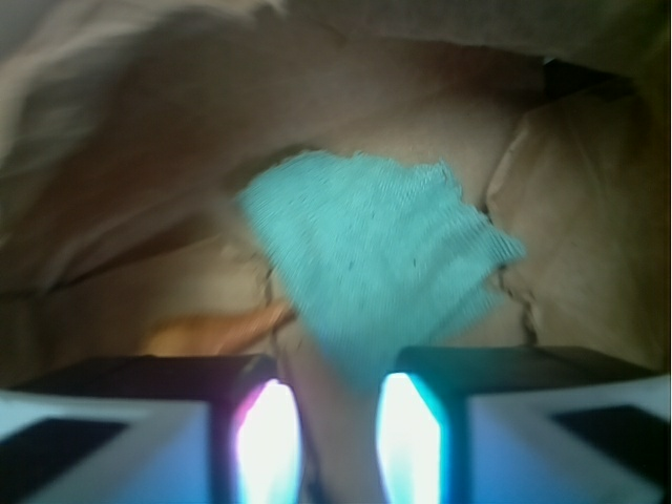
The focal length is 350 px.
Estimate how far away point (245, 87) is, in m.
0.119
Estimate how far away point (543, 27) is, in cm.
8.8
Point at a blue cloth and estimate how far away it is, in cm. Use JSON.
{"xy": [381, 256], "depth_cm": 14.4}
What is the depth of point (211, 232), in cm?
15.4
